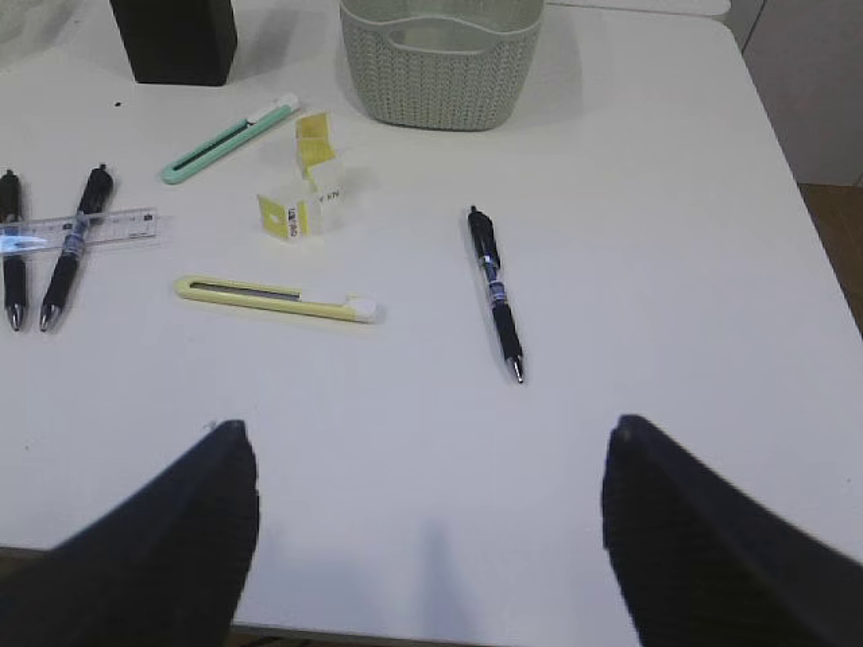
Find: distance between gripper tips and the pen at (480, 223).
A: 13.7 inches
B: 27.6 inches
A
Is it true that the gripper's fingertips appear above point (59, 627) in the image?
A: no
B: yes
B
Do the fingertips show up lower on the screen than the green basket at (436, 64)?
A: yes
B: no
A
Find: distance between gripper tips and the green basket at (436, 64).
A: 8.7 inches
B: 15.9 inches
B
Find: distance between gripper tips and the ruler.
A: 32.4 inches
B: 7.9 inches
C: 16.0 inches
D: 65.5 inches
C
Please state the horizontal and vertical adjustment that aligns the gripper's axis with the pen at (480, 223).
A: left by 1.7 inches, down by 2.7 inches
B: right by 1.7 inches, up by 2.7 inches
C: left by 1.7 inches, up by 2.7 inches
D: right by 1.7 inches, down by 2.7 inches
D
